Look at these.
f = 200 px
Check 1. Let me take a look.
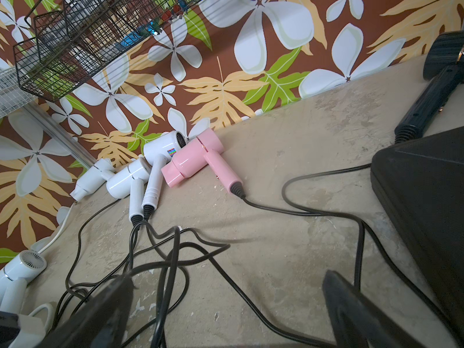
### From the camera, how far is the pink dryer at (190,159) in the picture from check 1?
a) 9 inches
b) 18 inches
b

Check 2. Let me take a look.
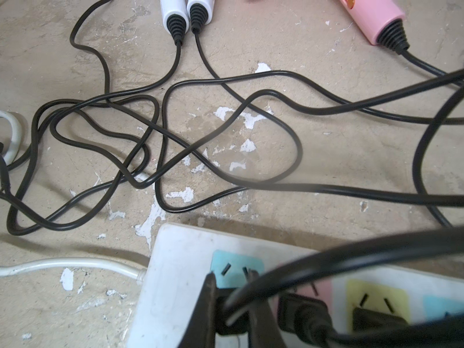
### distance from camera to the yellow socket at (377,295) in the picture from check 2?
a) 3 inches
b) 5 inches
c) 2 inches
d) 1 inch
b

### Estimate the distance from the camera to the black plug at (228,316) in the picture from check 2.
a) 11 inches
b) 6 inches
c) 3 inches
c

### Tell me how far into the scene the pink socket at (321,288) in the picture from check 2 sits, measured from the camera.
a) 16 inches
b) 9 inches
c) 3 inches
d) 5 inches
d

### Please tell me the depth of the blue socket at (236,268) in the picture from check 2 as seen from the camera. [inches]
5 inches

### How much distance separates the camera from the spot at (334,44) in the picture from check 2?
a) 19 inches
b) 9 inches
b

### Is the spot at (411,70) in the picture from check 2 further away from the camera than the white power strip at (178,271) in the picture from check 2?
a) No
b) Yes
b

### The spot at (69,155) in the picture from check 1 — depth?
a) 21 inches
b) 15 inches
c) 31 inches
c

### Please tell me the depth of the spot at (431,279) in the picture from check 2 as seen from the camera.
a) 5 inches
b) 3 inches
a

